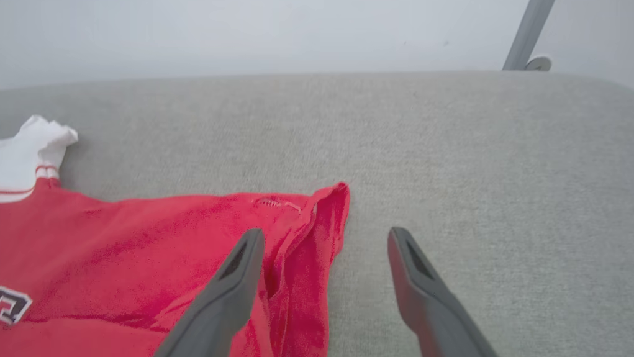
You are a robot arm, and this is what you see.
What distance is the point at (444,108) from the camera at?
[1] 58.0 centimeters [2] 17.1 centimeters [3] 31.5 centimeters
3
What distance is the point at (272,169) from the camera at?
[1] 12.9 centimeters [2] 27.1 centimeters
2
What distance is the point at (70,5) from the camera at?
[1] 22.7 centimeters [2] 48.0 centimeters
2
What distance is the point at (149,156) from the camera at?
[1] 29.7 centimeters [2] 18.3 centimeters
1
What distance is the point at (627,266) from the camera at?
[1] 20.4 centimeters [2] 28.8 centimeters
1
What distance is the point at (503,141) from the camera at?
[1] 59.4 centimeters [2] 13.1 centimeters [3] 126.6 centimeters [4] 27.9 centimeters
4
